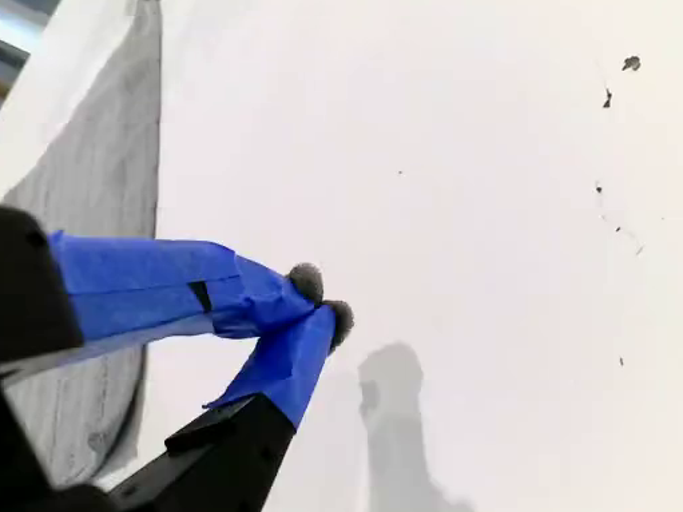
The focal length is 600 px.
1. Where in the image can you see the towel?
<100, 185>
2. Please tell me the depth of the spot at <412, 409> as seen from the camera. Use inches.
6.0in
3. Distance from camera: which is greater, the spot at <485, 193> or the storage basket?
no storage basket in view
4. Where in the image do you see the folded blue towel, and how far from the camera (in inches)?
not in this picture
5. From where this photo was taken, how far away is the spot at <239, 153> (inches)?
10.3in
